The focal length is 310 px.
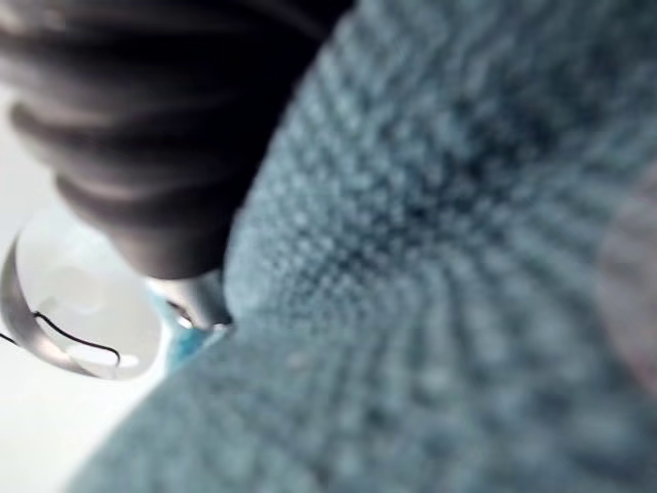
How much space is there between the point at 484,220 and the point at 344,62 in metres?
0.055

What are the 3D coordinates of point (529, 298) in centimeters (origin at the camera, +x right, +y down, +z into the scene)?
(4.1, 0.8, 6.1)

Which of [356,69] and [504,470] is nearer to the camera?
[504,470]

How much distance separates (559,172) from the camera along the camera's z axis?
7.0 centimetres

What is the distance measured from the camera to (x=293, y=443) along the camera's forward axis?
0.244ft

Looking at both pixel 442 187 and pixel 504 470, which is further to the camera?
pixel 442 187

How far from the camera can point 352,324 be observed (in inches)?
3.45

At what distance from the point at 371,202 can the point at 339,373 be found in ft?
0.150

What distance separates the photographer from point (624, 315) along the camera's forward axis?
0.052m

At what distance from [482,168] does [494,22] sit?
3.1cm

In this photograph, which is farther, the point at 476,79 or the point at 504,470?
the point at 476,79

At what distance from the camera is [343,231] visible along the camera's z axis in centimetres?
9.2

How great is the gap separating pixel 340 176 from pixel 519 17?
52mm

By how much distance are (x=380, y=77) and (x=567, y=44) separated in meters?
0.040

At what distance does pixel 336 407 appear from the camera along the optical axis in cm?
6.6

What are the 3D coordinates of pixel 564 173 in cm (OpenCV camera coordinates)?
(5.5, -2.0, 6.9)

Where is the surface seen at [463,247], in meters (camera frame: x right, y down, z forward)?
(0.037, -0.003, 0.081)

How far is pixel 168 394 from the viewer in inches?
3.72

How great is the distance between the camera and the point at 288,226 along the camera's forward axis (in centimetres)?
10.1

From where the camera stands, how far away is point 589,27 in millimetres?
61

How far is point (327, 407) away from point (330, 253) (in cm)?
4.5
